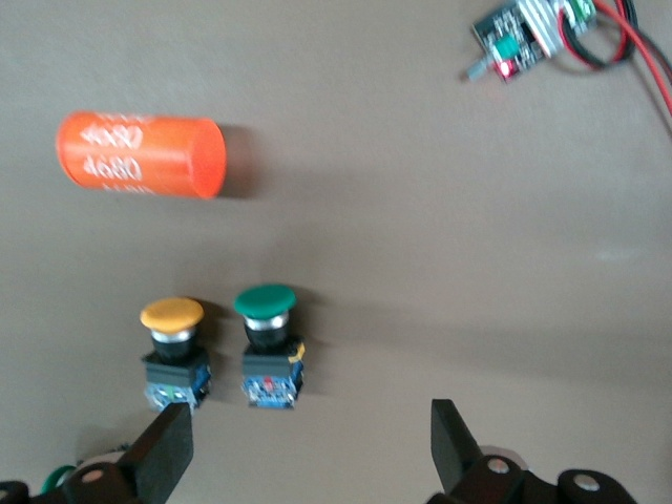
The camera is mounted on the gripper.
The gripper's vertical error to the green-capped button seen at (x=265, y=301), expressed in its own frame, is 2.6 cm up.
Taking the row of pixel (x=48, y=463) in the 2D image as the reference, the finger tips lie above it.
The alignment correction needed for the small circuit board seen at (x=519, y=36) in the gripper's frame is 10.3 cm to the right and 17.1 cm up.
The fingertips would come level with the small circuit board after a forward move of 5.9 cm.
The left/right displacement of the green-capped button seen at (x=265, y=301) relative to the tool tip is 3.6 cm to the left.
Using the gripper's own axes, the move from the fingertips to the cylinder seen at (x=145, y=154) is 9.7 cm to the left, 11.3 cm up and 6.9 cm forward.
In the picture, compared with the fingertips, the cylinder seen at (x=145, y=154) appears higher.
